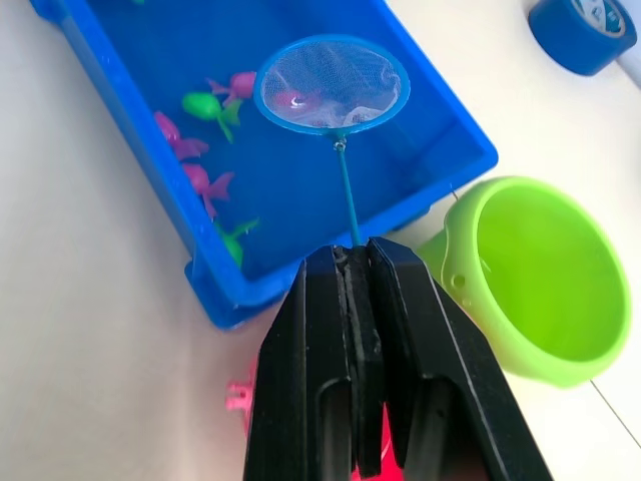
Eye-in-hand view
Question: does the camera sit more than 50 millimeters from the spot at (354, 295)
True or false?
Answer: true

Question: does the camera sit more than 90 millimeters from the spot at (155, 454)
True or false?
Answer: true

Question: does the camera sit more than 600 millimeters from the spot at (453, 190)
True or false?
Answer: false

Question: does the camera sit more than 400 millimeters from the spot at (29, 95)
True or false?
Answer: false

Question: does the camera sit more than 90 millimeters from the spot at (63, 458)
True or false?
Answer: true

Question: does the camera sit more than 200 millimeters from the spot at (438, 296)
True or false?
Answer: false

